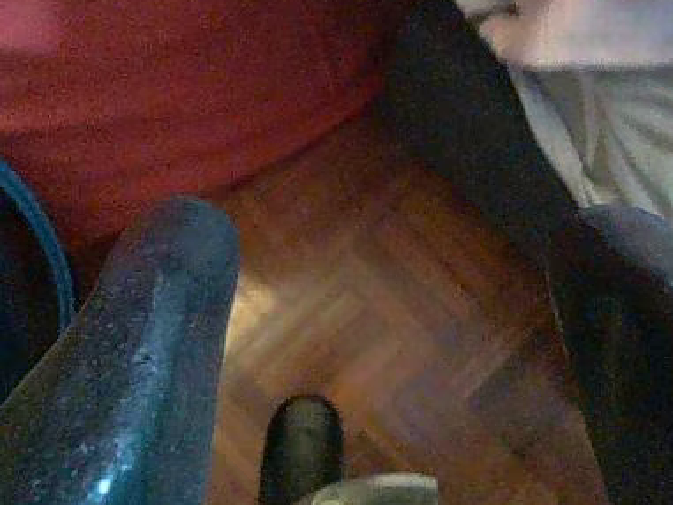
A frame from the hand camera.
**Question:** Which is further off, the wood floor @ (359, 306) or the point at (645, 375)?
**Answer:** The wood floor @ (359, 306).

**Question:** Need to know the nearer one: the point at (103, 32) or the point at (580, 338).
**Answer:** The point at (580, 338).

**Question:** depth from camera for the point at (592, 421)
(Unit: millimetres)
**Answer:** Around 93 mm.

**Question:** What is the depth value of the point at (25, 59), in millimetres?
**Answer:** Around 369 mm.

